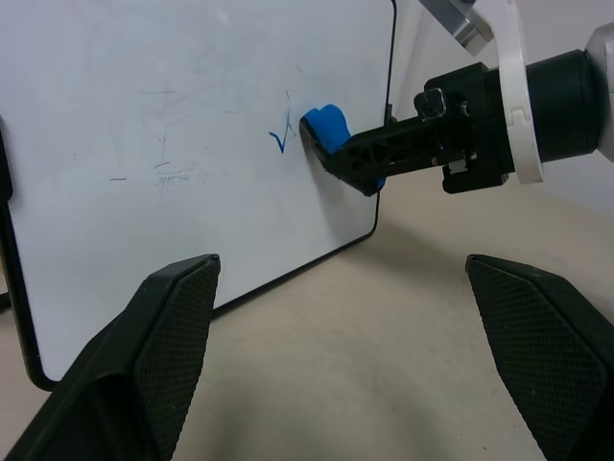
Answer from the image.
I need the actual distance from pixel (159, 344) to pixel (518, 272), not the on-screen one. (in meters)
~0.075 m

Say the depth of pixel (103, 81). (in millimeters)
I'd say 135 mm.

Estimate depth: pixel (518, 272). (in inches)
Depth: 3.2 in.

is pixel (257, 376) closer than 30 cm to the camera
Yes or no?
Yes

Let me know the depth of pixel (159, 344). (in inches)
2.6 in from the camera.

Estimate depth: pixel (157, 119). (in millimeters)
The camera is 155 mm from pixel (157, 119).

